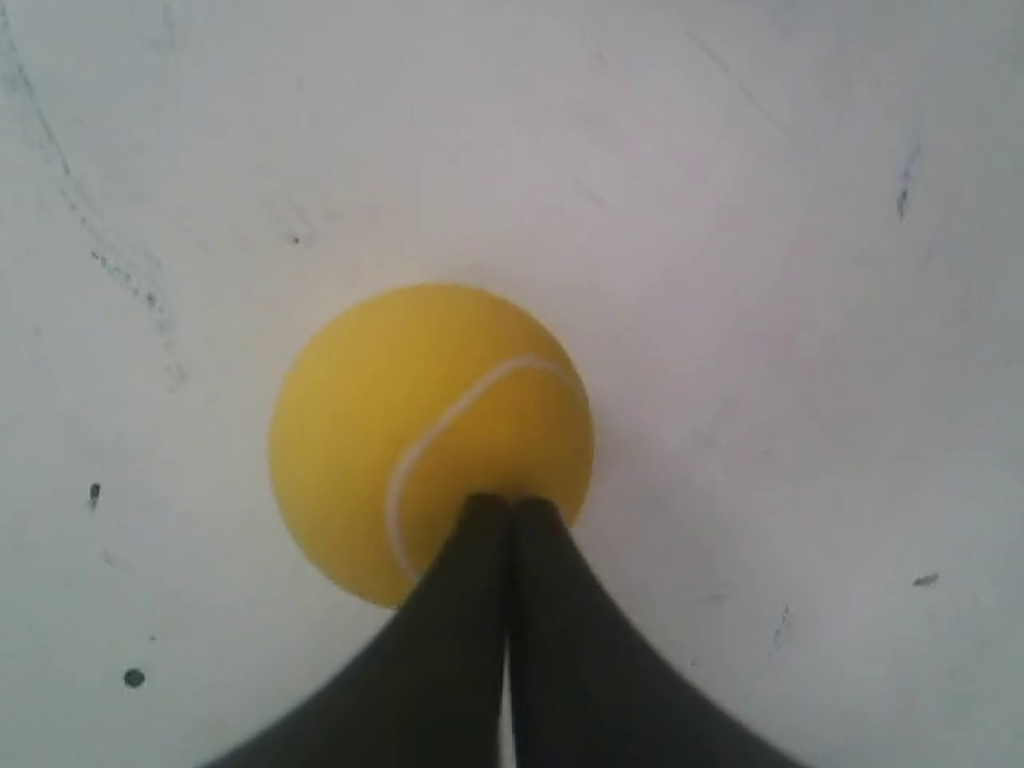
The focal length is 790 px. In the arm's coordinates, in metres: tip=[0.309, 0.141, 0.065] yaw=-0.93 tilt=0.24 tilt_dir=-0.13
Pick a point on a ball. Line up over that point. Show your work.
Ball: pixel (429, 440)
Where the gripper would land: (460, 447)
Error right in the image ≈ -0.012 m
Error up in the image ≈ 0.016 m
Image right, in the arm's axes = (cos(yaw), sin(yaw)) = (cos(-0.93), sin(-0.93)) = (0.598, -0.802)
Image up, in the arm's axes = (-sin(yaw), cos(yaw)) = (0.802, 0.598)
Move = error right × image right + error up × image up = -0.012 × (0.598, -0.802) + 0.016 × (0.802, 0.598) = (0.006, 0.019) m
New position = tip + move = (0.309, 0.141) + (0.006, 0.019) = (0.315, 0.160) m
Distance to move = √(0.006² + 0.019²) = 0.01992 m
Lined up to begin with (within 0.02 m)? 0.01992 < 0.02, so yes
